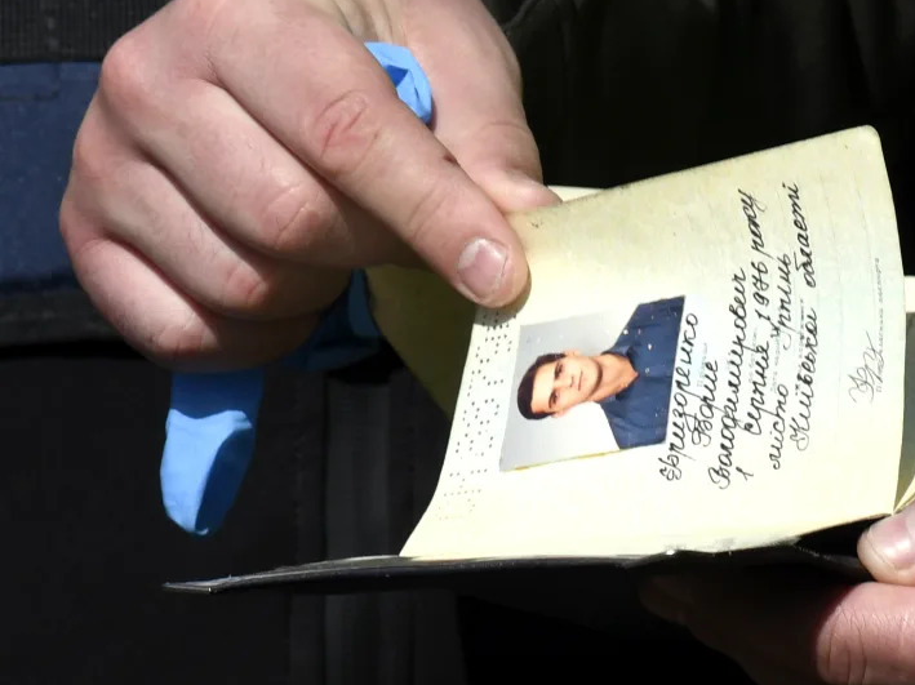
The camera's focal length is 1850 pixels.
> From where this photo was taken, how far away is the blue latex glove at column 236, row 395?
(A) 0.31 metres (B) 0.50 metres
B
> Is the open passport booklet at column 698, row 379 out past 0.3 metres from the camera?
(A) No (B) Yes
B
> I'd like to know which is nearer the camera: point column 613, row 0 or point column 818, row 281.
(A) point column 613, row 0 (B) point column 818, row 281
B
> How far do you reckon the blue latex glove at column 236, row 395 is from the identity photo at column 593, row 383?
(A) 0.02 metres (B) 0.05 metres (C) 0.10 metres
C
> Can you tell how far the identity photo at column 593, row 383 is from the camera?
(A) 0.46 metres (B) 0.21 metres
A
> How far from the camera would you say point column 251, row 214 is?
(A) 0.46 metres (B) 0.76 metres
A
> What's the distance from my viewpoint to point column 835, row 109?
(A) 0.61 metres (B) 1.14 metres
A
